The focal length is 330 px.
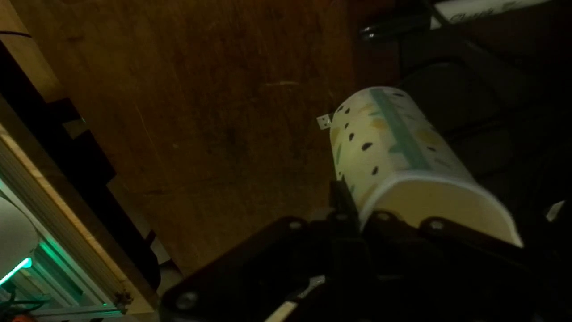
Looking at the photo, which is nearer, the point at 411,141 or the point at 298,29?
the point at 411,141

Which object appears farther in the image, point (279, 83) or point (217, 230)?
point (217, 230)

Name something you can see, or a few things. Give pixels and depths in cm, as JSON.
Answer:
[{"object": "USB plug", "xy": [323, 122], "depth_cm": 30.8}]

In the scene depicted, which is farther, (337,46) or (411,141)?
(337,46)

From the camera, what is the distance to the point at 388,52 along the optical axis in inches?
10.66

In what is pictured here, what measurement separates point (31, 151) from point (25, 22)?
251 mm

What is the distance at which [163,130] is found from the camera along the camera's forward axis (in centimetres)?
34.4

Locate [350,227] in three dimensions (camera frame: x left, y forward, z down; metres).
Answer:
(-0.023, 0.121, 0.024)

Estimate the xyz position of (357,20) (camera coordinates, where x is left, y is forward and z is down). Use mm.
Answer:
(-55, 259, -113)

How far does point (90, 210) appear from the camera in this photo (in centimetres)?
55.7

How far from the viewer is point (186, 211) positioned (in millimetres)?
410

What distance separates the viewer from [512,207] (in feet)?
1.113

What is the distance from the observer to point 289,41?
275 mm

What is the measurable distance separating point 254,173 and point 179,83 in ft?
0.392

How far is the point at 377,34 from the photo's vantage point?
25.8 cm

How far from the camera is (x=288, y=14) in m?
0.263

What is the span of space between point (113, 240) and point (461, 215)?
0.603 meters

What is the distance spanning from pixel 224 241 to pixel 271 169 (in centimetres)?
14.1
